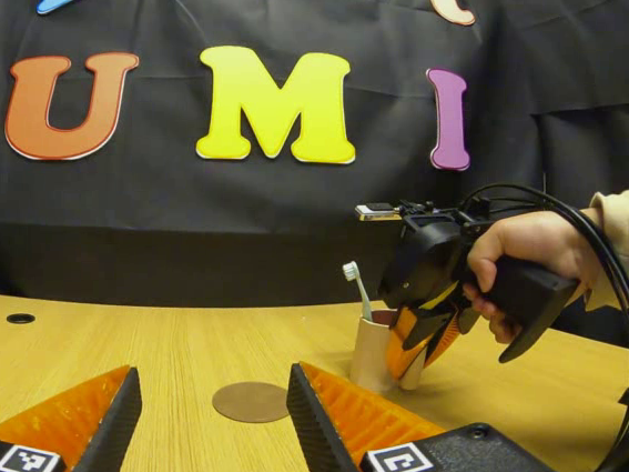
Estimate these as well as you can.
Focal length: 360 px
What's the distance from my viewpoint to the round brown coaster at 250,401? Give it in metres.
roughly 0.347m

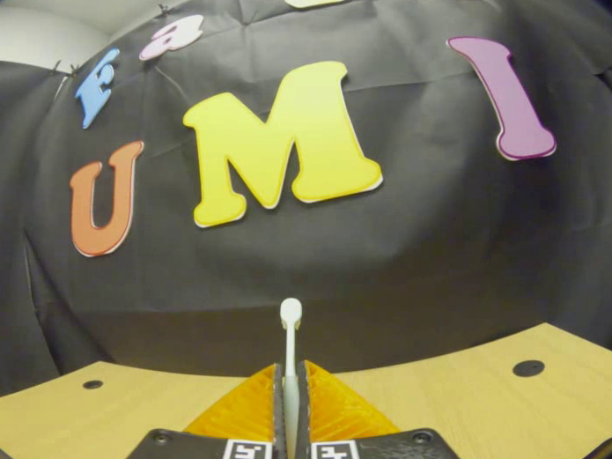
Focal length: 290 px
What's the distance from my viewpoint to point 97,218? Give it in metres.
roughly 0.589m

